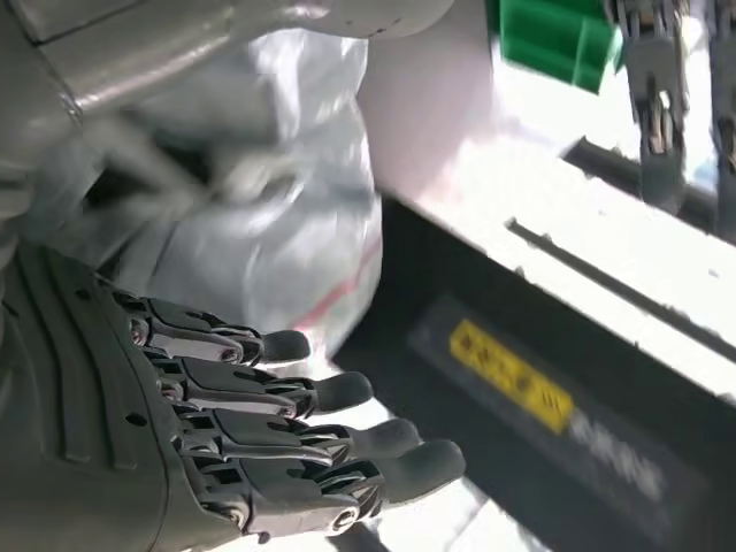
[request] What's the z-distance of the spot at pixel column 587, row 334 from the camera? [centimeters] No need to be exact.
[reply] 33
[request] closer one? the spot at pixel column 582, row 420 / the spot at pixel column 684, row 342
[reply] spot at pixel column 582, row 420
[request] Which sits in front relative to the camera, the spot at pixel column 362, row 344 or the spot at pixel column 664, row 432?
[reply] spot at pixel column 664, row 432
[request] How far is the spot at pixel column 684, row 342 to the spot at pixel column 587, row 334? [centimeters] No need to be exact.
[reply] 212
